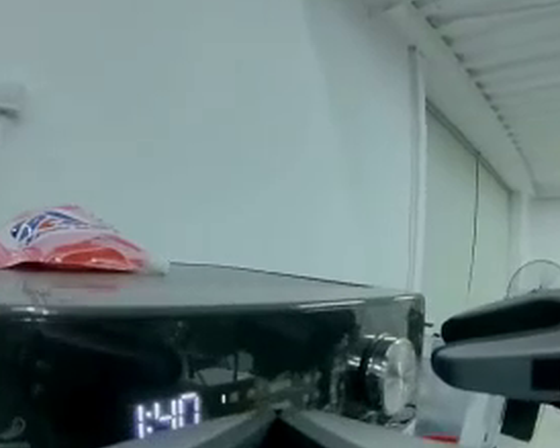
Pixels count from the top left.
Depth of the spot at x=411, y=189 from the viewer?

1672 millimetres

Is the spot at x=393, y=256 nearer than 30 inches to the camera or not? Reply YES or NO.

NO

